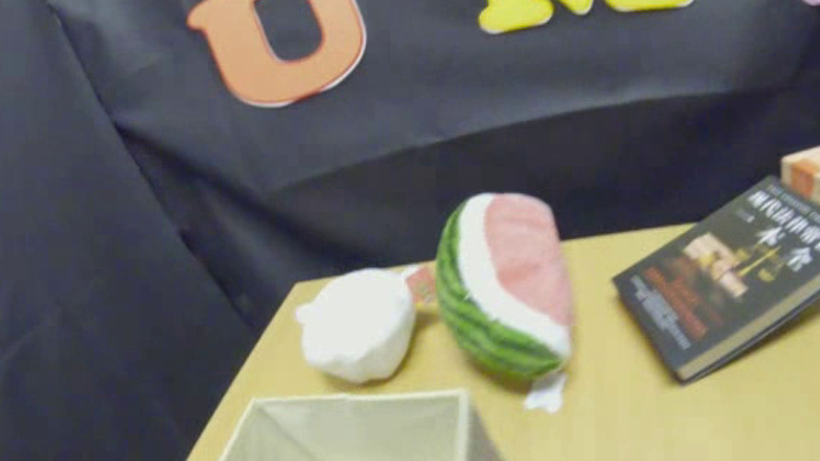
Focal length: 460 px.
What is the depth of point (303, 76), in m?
0.668
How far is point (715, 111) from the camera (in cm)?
56.6
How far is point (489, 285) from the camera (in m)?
0.443
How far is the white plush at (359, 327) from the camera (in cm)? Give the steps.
True size ≈ 13.9 cm
Endpoints: (300, 339), (416, 317)
Apparent size = sqrt((416 - 300)^2 + (339 - 317)^2) = 118 px
Depth = focal length * true size / apparent size = 460 * 13.9 / 118 = 54.2 cm
